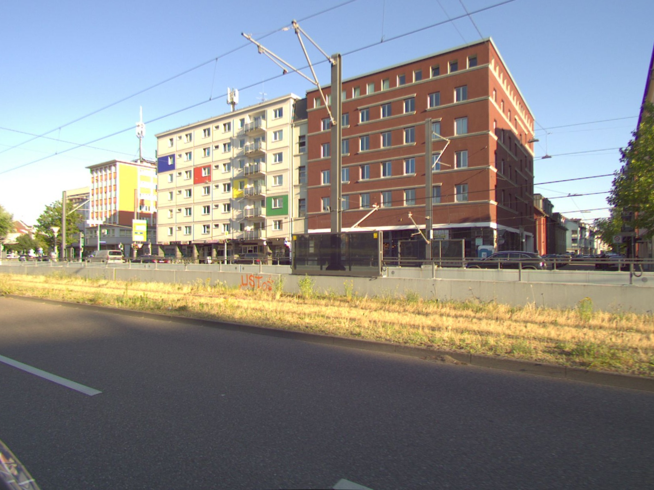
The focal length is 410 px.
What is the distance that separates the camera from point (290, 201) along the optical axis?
50.6 m

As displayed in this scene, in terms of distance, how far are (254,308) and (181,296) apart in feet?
13.4

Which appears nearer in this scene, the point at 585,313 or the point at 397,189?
the point at 585,313

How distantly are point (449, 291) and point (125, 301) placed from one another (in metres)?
8.26

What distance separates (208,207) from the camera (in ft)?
195

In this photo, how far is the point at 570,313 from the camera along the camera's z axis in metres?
8.00

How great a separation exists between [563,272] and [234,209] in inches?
1830

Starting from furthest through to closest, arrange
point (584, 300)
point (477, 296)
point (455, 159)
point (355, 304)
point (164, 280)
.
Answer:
point (455, 159)
point (164, 280)
point (355, 304)
point (477, 296)
point (584, 300)

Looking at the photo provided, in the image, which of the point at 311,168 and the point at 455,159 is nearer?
the point at 455,159

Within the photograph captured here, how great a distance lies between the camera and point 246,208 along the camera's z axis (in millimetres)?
54833

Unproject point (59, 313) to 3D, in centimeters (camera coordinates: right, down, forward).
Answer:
(-646, 162, 972)

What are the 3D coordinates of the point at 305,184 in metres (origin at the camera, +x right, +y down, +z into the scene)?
(-2.70, -7.21, 49.53)

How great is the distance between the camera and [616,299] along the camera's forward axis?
821cm

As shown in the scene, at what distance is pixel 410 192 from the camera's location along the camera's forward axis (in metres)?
41.9

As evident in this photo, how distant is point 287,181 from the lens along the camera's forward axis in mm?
50773

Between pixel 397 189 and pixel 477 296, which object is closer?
pixel 477 296

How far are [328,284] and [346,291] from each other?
1228 mm

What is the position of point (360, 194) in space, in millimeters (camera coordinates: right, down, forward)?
(3624, -5411, 44872)

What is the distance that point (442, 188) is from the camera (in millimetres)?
39792

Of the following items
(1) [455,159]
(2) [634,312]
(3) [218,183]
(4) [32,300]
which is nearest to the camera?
(2) [634,312]

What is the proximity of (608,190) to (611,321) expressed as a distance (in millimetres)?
24113

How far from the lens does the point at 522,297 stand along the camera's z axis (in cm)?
909

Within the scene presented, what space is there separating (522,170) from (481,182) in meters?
18.6
